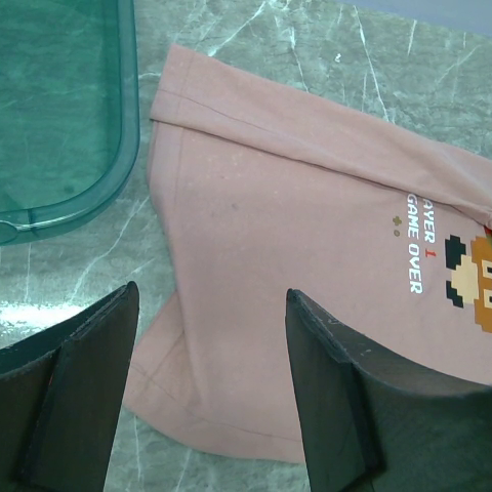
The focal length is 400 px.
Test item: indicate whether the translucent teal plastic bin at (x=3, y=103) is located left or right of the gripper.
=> Going by the photo, left.
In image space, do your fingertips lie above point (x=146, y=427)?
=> Yes.
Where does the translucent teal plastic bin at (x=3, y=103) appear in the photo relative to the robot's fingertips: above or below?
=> In the photo, the translucent teal plastic bin at (x=3, y=103) is above the robot's fingertips.
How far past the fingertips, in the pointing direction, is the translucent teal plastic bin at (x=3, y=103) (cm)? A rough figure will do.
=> The translucent teal plastic bin at (x=3, y=103): 25 cm.
